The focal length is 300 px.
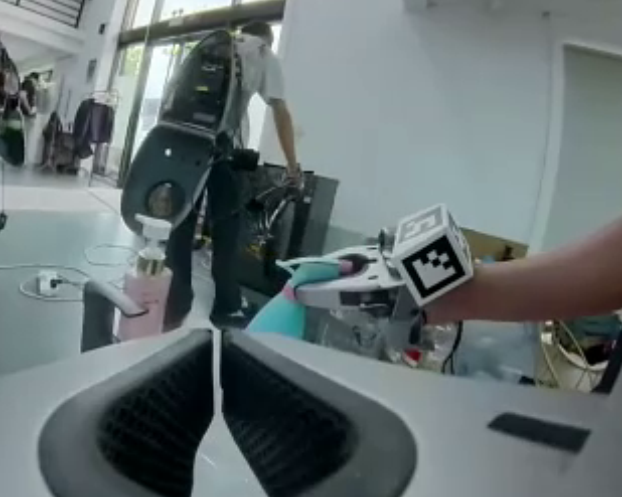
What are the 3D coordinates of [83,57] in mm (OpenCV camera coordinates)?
(-4290, -3687, 4011)

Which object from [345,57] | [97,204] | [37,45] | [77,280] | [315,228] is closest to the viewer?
[77,280]

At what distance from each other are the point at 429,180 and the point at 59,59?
24.305 feet

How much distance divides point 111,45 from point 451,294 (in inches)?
248.01

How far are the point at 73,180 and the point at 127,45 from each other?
8.914ft

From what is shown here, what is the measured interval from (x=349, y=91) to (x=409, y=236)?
8.687 ft

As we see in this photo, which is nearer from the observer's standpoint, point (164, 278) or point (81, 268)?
point (164, 278)

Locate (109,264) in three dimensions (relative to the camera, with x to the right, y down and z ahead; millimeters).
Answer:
(-1350, 163, 1795)

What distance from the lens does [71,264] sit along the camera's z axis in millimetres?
1573

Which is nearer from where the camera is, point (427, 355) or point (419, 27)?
point (427, 355)

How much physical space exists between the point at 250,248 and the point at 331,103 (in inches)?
60.71

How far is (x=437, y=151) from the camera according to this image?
2.451 metres

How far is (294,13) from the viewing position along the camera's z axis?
2607 mm

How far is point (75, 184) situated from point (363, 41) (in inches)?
172.75

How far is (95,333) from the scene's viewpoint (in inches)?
12.48

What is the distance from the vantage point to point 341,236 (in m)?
2.819

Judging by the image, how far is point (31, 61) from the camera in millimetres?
3878

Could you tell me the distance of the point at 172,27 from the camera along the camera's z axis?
3.421 metres

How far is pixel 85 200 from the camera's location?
302.6 centimetres

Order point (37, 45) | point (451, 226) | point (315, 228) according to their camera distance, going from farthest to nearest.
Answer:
point (37, 45) > point (315, 228) > point (451, 226)

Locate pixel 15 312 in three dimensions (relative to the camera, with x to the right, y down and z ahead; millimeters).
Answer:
(-1291, 376, 978)

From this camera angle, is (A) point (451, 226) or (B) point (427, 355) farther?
(B) point (427, 355)

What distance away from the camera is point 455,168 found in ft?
7.964
